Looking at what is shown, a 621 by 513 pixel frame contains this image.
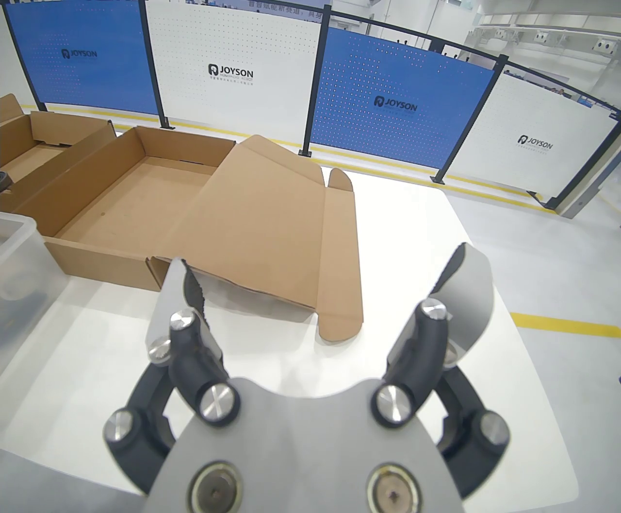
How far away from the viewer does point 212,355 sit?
0.077 meters

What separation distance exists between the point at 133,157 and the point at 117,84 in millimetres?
2724

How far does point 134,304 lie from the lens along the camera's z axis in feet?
0.912

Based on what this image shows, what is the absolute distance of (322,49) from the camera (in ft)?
6.056

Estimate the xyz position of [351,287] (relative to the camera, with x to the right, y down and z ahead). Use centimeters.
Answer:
(6.2, 6.0, 34.3)

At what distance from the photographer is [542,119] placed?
196.2cm

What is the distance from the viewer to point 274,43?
6.083 ft

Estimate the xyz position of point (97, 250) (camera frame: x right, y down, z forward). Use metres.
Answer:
(-0.235, 0.004, 0.246)

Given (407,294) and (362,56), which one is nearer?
(407,294)

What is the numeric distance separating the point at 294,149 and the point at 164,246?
8.008 ft

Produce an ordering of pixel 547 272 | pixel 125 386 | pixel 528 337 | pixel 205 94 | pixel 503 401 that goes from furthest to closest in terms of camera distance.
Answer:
1. pixel 205 94
2. pixel 547 272
3. pixel 528 337
4. pixel 503 401
5. pixel 125 386

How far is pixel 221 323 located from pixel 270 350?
69 mm

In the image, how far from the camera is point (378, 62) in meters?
1.867

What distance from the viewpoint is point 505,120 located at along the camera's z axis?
203.4cm

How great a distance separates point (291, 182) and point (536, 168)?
10.187 ft

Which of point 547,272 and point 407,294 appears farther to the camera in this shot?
point 547,272

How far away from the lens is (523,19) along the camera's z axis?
229.9cm

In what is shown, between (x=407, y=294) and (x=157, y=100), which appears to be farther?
(x=157, y=100)

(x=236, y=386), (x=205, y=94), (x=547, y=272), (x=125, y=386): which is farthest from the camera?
(x=205, y=94)

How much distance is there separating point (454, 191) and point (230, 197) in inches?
103.63

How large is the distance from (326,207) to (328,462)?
433 millimetres

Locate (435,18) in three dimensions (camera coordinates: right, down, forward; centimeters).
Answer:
(134.4, -242.7, 227.1)

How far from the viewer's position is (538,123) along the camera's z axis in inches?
78.41
